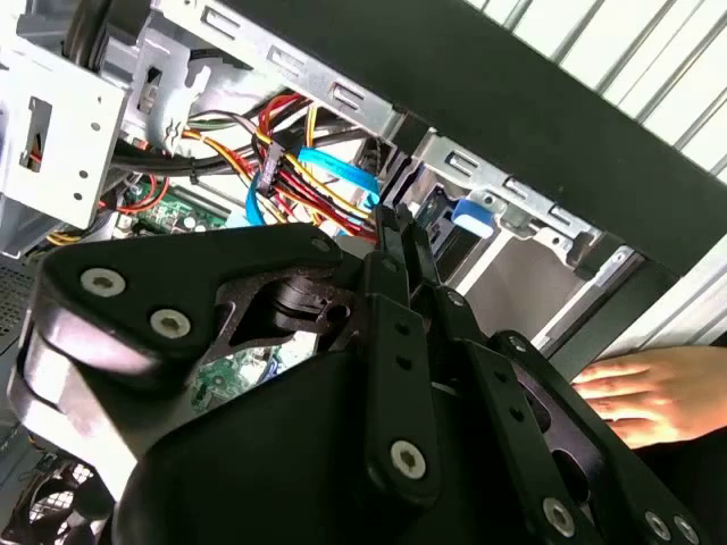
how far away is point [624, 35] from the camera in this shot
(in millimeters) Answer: approximately 291 mm
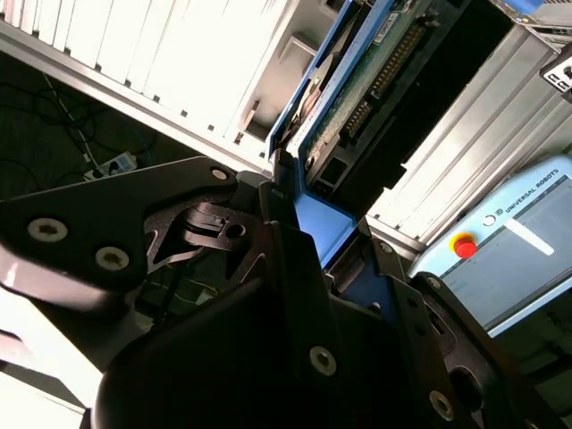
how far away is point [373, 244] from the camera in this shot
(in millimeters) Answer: approximately 128 mm
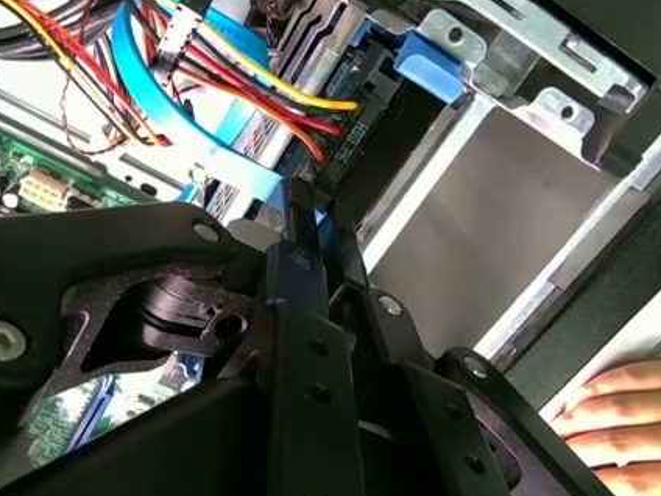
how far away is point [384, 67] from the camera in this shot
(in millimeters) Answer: approximately 155 mm
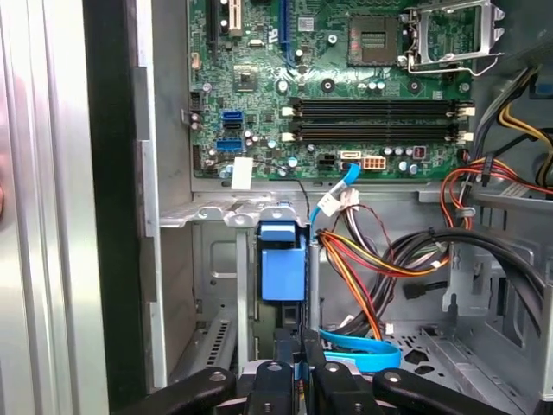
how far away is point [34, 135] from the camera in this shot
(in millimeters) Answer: approximately 319 mm
